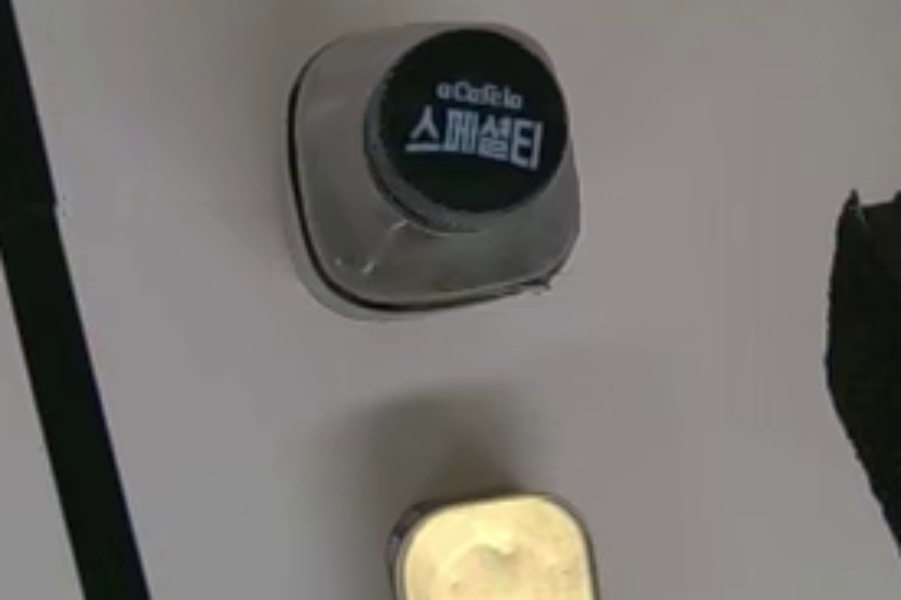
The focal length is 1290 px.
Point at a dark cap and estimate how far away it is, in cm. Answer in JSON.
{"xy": [470, 116], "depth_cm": 25.5}
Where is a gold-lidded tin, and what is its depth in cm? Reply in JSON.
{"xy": [493, 575], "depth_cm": 35.7}
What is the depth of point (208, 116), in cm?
41.0
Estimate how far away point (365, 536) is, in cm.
39.7
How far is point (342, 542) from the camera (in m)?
0.40
